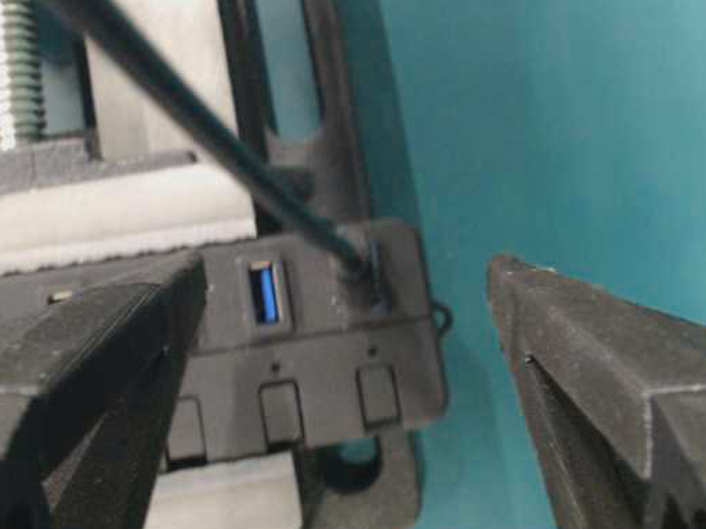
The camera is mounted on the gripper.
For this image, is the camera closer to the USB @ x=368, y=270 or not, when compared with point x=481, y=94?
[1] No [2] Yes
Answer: [2]
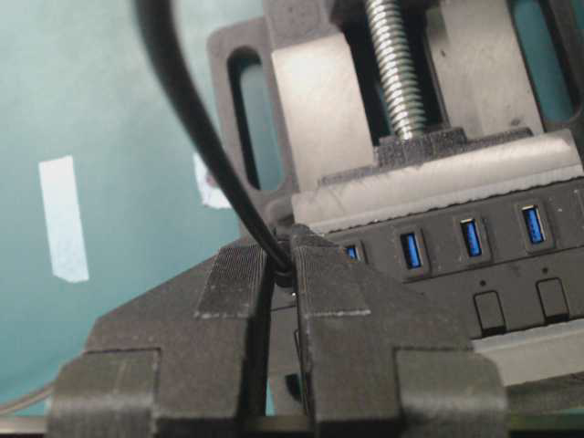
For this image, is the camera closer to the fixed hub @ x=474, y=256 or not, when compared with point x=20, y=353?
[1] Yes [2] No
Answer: [1]
